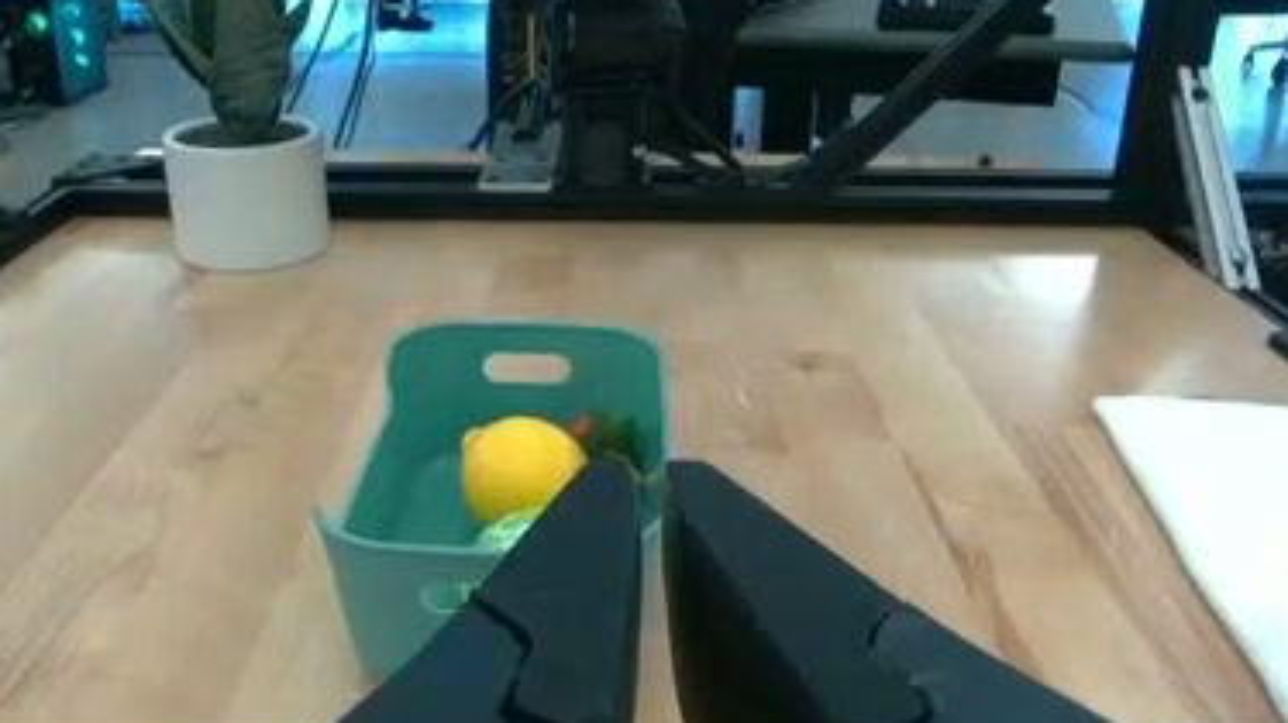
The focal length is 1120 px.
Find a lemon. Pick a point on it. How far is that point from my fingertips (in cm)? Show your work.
Where the fingertips would meet: at (659, 519), depth: about 11.0 cm
Lemon: at (521, 452), depth: about 38.3 cm
Forward = object depth - fingertip depth = 38.3 - 11.0 = 27.3 cm
Right of the fingertips: about -2.2 cm
Down from the fingertips: about 2.5 cm
Total distance = sqrt(forward^2 + right^2 + down^2) = sqrt(27.3^2 + (-2.2)^2 + 2.5^2) = 27.5 cm
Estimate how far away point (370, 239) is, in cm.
71.7
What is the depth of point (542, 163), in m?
0.781
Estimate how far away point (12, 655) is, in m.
0.348
